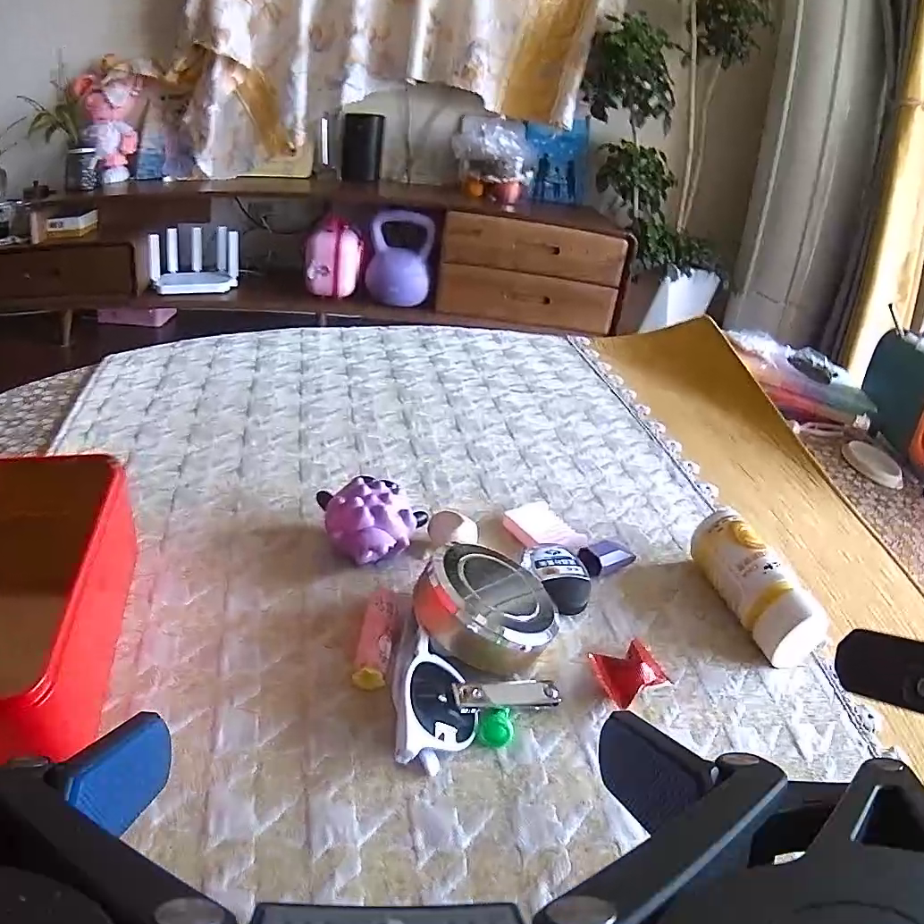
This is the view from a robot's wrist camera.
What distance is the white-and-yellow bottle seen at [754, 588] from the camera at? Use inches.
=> 14.1 inches.
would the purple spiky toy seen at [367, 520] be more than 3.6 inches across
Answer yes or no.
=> No.
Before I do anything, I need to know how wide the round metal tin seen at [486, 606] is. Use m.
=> 0.071 meters.
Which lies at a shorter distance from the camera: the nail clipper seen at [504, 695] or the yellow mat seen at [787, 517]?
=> The nail clipper.
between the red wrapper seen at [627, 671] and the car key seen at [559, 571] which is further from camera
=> The car key.
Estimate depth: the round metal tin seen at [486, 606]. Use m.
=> 0.321 meters.
